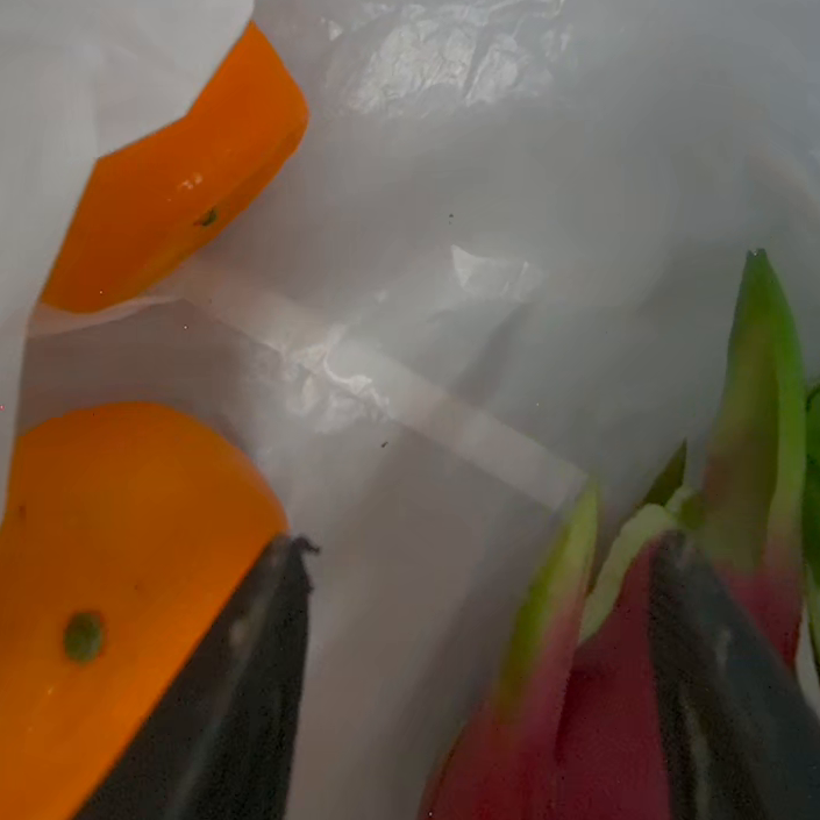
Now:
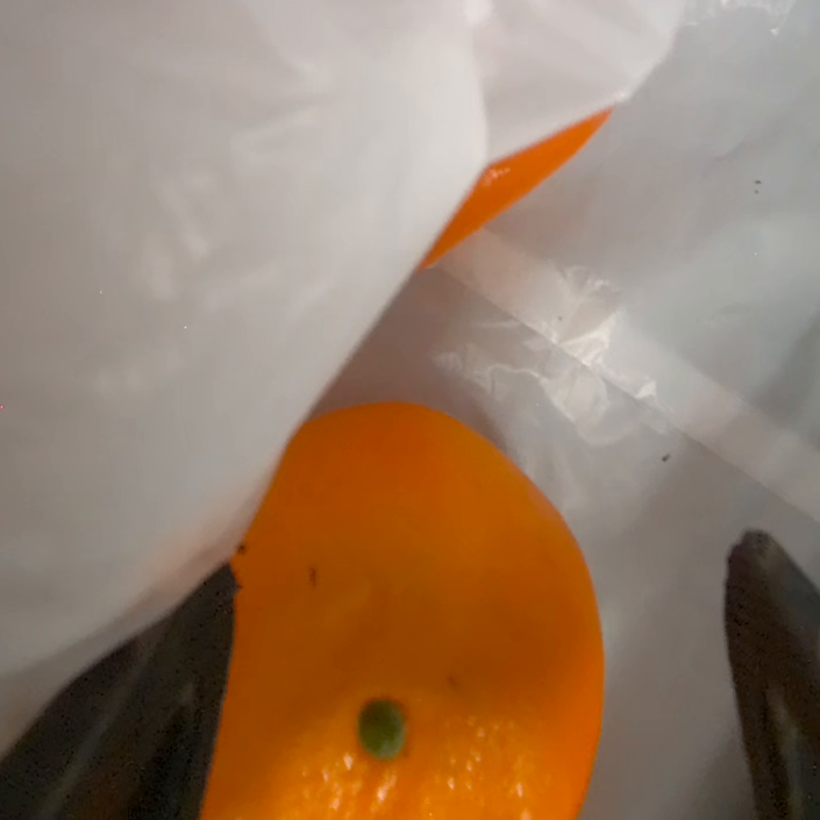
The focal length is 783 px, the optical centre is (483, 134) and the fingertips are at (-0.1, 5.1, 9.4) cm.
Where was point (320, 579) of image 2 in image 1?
[29, 515]
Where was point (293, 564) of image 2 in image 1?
[12, 510]
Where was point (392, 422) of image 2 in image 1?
[122, 410]
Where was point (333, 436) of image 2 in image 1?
[62, 420]
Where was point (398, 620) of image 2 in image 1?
[96, 545]
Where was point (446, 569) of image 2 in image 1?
[138, 502]
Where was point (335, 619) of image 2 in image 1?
[43, 548]
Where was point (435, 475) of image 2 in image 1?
[143, 438]
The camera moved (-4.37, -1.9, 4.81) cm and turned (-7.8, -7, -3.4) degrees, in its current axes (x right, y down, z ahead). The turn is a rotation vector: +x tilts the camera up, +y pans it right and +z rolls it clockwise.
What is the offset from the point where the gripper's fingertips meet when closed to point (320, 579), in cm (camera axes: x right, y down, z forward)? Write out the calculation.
In image 1: (29, 515)
Lens distortion: small
With the camera's turn undone = (29, 515) rotated by (7.8, 7, 3.4) degrees = (152, 351)
Shift in y = 351 - 579 = -228 px
Pixels from centre = 351 - 134 = 217 px
Depth = (focal length * move down - pixels from centre * move ahead) / shift = (783 * (-1.9) - 217 * 4.81) / (-228) = (-1487.7 - 1043.77) / (-228) = -2531.47 / (-228) = 11.1 cm
Right of the camera: about -2.3 cm
Down from the camera: about 5.9 cm
From the fingertips = (right, down, depth) - fingertips = (-2.3, 5.9, 11.1) - (-0.1, 5.1, 9.4) = (-2.2, 0.8, 1.7) cm
Between the fingers? maybe
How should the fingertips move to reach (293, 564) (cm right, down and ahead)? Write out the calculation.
In image 1: (12, 510)
Lens distortion: small
With the camera's turn undone = (12, 510) rotated by (7.8, 7, 3.4) degrees = (137, 346)
Shift in y = 346 - 564 = -218 px
Pixels from centre = 346 - 134 = 212 px
Depth = (focal length * move down - pixels from centre * move ahead) / shift = (783 * (-1.9) - 212 * 4.81) / (-218) = (-1487.7 - 1019.72) / (-218) = -2507.42 / (-218) = 11.5 cm
Right of the camera: about -2.8 cm
Down from the camera: about 5.9 cm
From the fingertips = (right, down, depth) - fingertips = (-2.8, 5.9, 11.5) - (-0.1, 5.1, 9.4) = (-2.7, 0.8, 2.1) cm
Between the fingers? no
